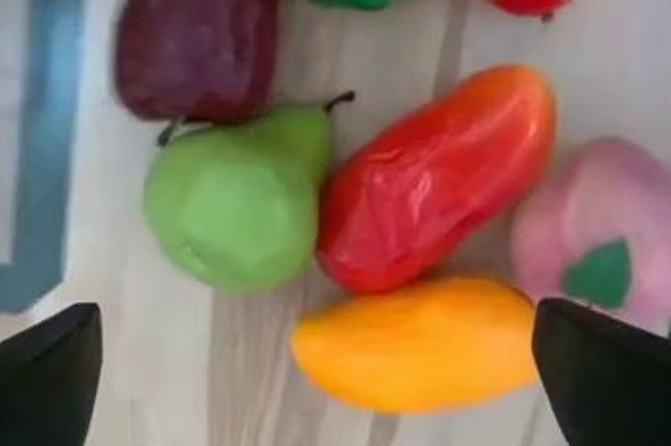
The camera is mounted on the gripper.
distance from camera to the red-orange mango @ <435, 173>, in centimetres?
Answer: about 24.1 centimetres
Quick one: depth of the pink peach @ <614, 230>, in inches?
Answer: about 9.3 inches
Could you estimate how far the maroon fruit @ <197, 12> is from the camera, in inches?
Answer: about 9.1 inches
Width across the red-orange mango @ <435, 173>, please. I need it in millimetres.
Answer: about 51 millimetres
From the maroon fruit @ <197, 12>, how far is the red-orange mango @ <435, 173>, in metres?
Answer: about 0.107 metres
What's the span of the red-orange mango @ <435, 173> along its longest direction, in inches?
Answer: about 4.4 inches
